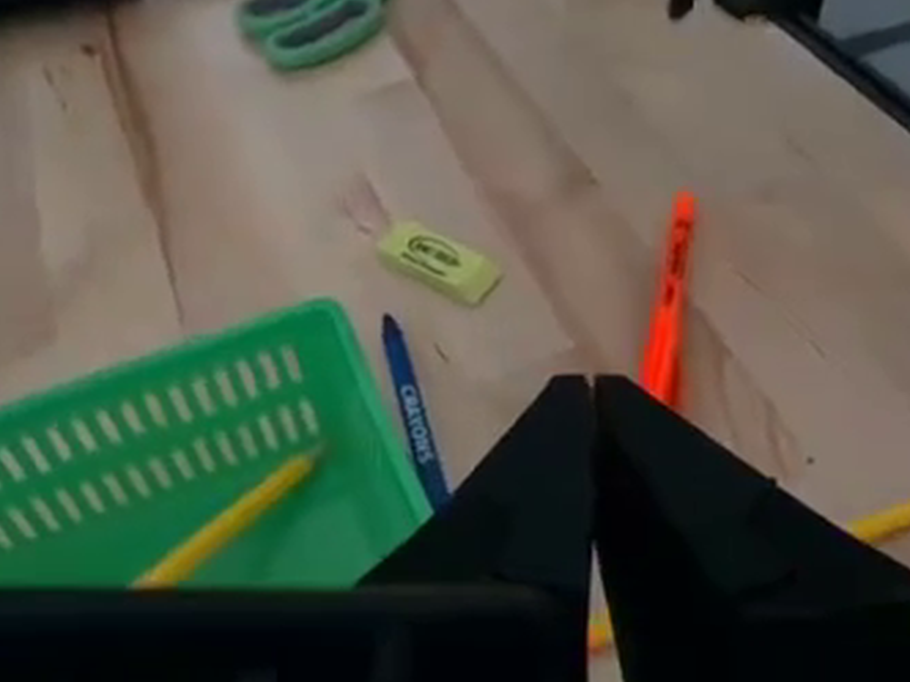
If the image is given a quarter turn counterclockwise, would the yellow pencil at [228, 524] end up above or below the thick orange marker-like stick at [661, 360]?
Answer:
below
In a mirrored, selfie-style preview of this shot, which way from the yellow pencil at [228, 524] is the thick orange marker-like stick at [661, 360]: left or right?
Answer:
left
